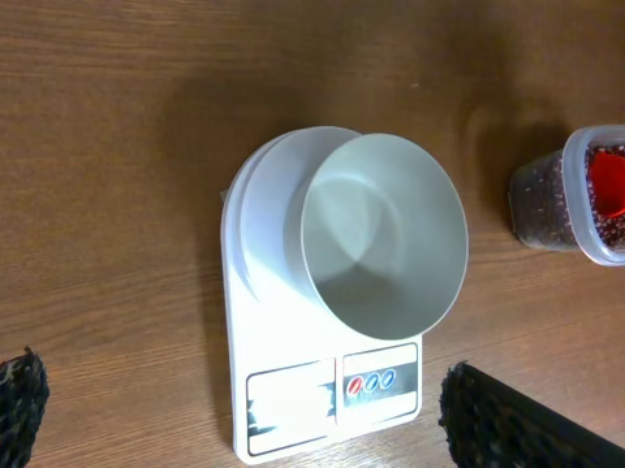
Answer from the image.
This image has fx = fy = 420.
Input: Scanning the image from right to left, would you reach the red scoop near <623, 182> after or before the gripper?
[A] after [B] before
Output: B
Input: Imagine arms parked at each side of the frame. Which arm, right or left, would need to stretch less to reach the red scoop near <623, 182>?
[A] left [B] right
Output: B
